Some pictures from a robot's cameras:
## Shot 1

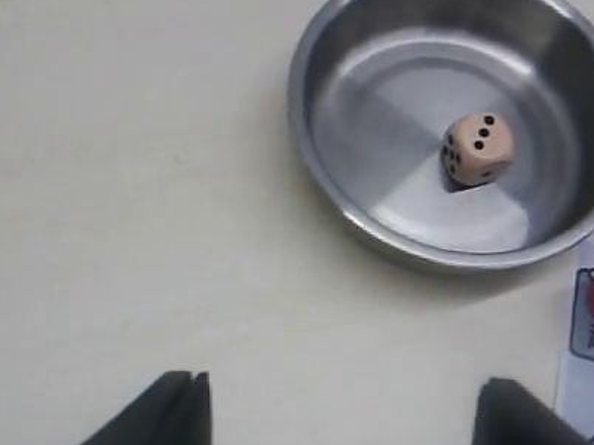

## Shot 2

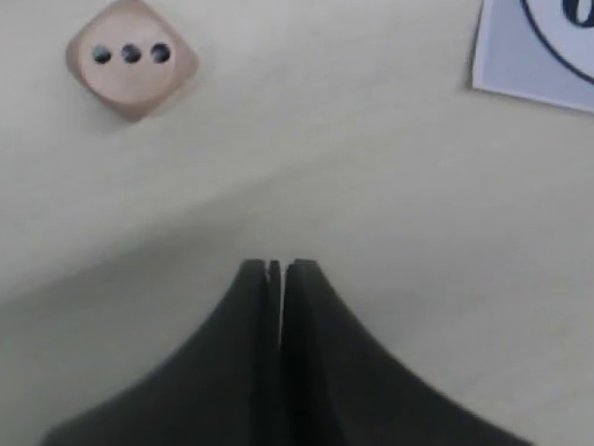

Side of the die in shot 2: left.
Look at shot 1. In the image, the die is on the right.
